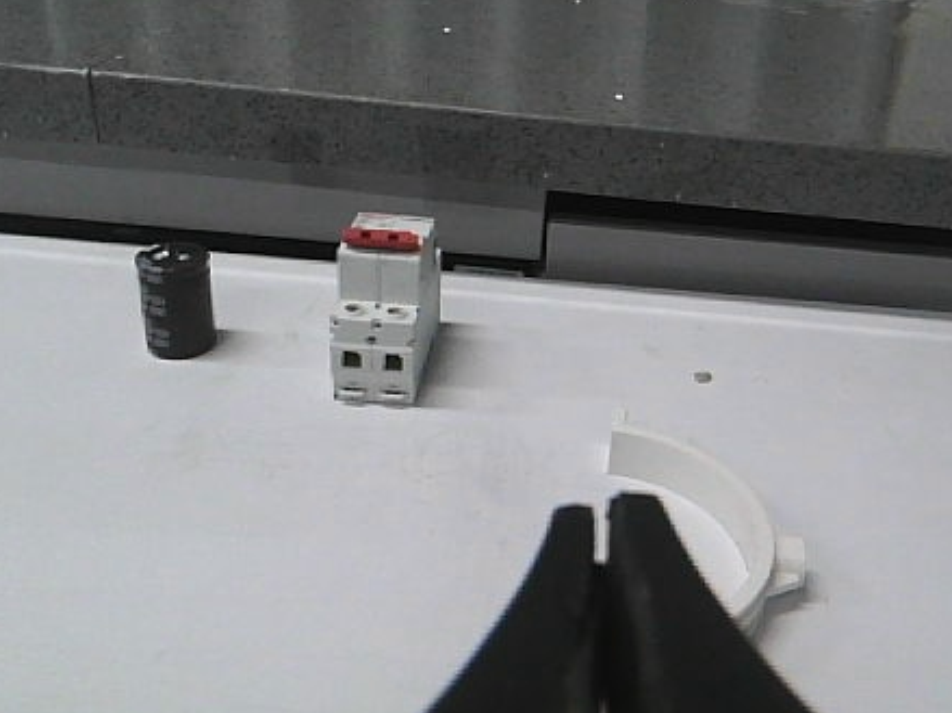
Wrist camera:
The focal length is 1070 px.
If the black cylinder located at column 174, row 271 and the breaker were swept leftward together in the camera's view, which of the black cylinder located at column 174, row 271 or the breaker would be at the back, liable to be bumped from behind?

the breaker

If the black cylinder located at column 174, row 271 is dragged toward the breaker, which side of the black cylinder located at column 174, row 271 leads, right or left?

right

